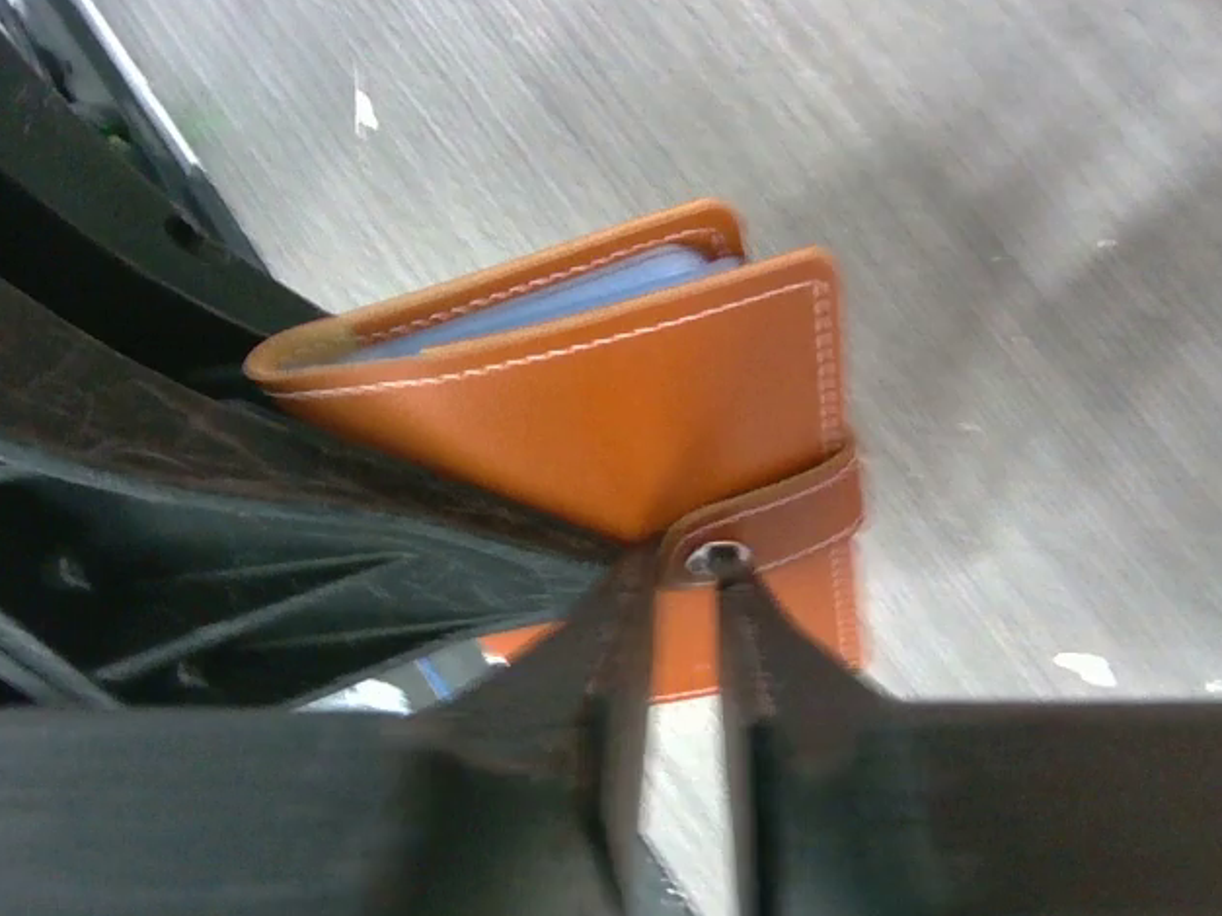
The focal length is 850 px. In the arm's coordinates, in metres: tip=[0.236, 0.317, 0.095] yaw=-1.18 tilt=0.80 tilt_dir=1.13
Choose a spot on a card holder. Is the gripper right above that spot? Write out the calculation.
Card holder: pixel (607, 379)
Spot straight below the gripper: (867, 457)
Offset right in the image: about 0.006 m (measured in the arm's xy plane; from this camera angle, the point appears left of the landing spot)
Offset up in the image: about 0.040 m
Image right, in the arm's axes = (cos(yaw), sin(yaw)) = (cos(-1.18), sin(-1.18)) = (0.381, -0.925)
Image up, in the arm's axes = (-sin(yaw), cos(yaw)) = (0.925, 0.381)
Move = offset right * image right + offset up * image up = 0.006 * (0.381, -0.925) + 0.040 * (0.925, 0.381) = (0.039, 0.010) m
New position = tip + move = (0.236, 0.317) + (0.039, 0.010) = (0.275, 0.327) m
Distance to move = sqrt(0.039^2 + 0.010^2) = 0.040 m
Lined up (within 0.02 m)? 0.040 >= 0.02, so no
